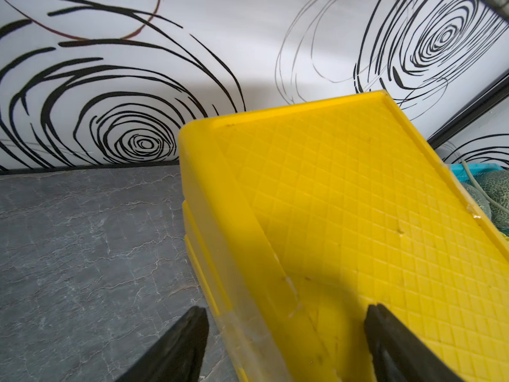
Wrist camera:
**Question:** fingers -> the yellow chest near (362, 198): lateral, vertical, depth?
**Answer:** 1.8 inches right, 1.1 inches up and 2.0 inches forward to reach the yellow chest near (362, 198).

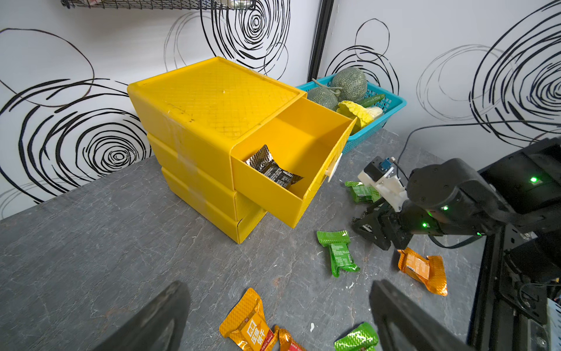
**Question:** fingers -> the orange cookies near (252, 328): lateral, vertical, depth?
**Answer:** 1.5 inches left, 8.8 inches down and 3.9 inches forward to reach the orange cookies near (252, 328).

